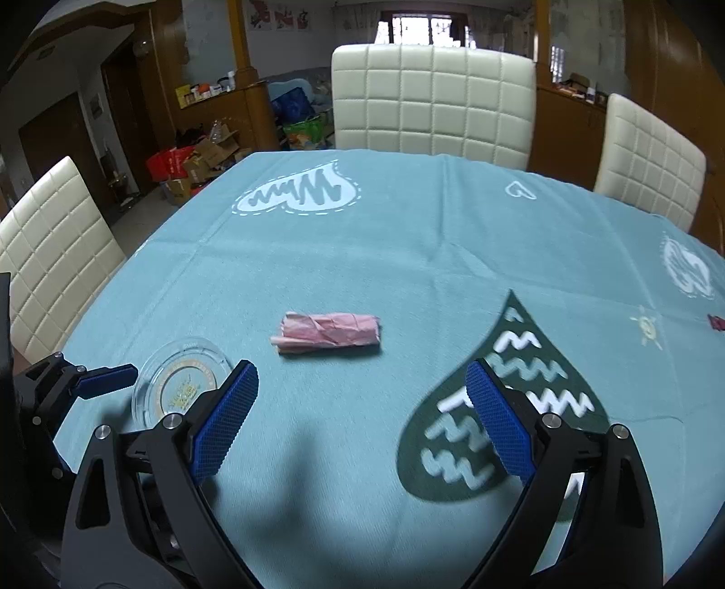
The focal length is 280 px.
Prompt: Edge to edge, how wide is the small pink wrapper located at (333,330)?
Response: 2.1 centimeters

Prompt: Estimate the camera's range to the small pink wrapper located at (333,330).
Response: 16.2 centimeters

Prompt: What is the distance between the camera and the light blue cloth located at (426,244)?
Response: 24.5 centimeters

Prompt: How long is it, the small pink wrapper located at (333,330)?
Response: 6.0 centimeters

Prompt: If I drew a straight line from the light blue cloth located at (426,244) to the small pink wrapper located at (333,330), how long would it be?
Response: 12.9 centimeters

